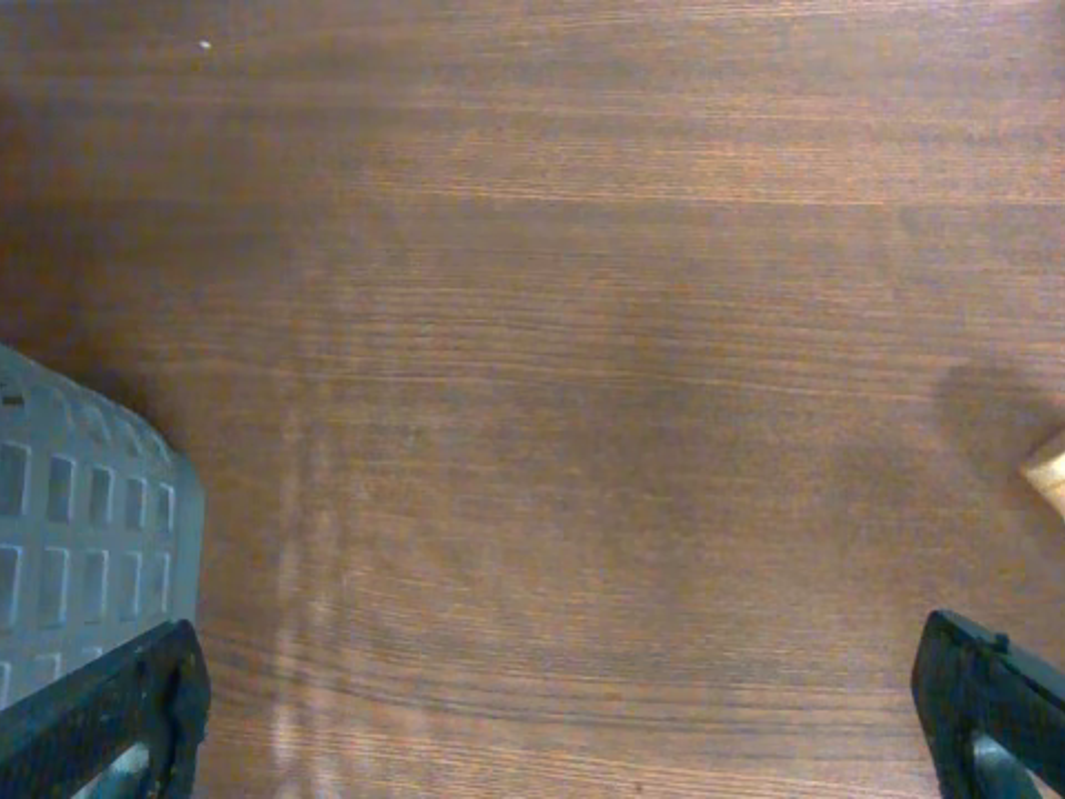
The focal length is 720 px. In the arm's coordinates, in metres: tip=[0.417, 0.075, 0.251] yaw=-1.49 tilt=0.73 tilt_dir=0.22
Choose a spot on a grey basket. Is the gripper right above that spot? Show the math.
Grey basket: at (27, 498)
Spot straight below the gripper: (631, 614)
Offset right in the image ≈ -0.201 m
Offset up in the image ≈ 0.038 m
Image right, in the arm's axes = (cos(yaw), sin(yaw)) = (cos(-1.49), sin(-1.49)) = (0.081, -0.997)
Image up, in the arm's axes = (-sin(yaw), cos(yaw)) = (0.997, 0.081)
Move = offset right * image right + offset up * image up = -0.201 * (0.081, -0.997) + 0.038 * (0.997, 0.081) = (0.022, 0.203) m
New position = tip + move = (0.417, 0.075) + (0.022, 0.203) = (0.439, 0.278) m
Distance to move = sqrt(0.022^2 + 0.203^2) = 0.204 m
Lined up (within 0.02 m)? 0.204 >= 0.02, so no
